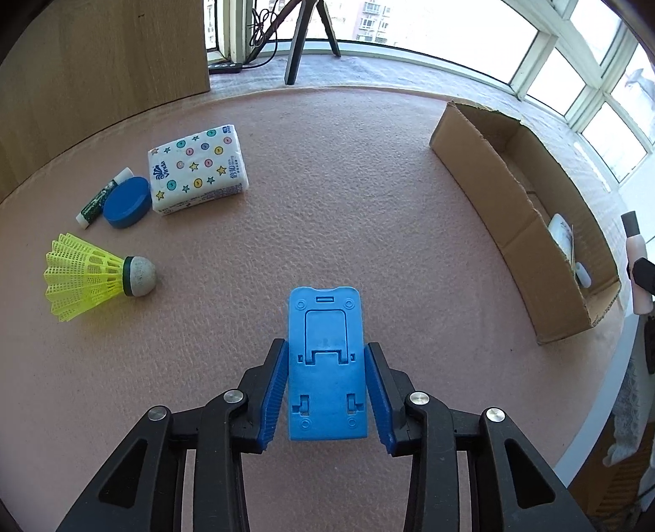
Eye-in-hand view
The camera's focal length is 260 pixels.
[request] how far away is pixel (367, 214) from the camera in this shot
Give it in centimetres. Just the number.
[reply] 20.4
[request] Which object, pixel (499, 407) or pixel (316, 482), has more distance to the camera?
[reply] pixel (499, 407)
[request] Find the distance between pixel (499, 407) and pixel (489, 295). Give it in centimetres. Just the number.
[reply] 9.3
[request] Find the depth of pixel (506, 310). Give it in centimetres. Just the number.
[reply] 18.4
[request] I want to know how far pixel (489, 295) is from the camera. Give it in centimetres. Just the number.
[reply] 18.8
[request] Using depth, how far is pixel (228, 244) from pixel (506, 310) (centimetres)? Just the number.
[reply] 23.0
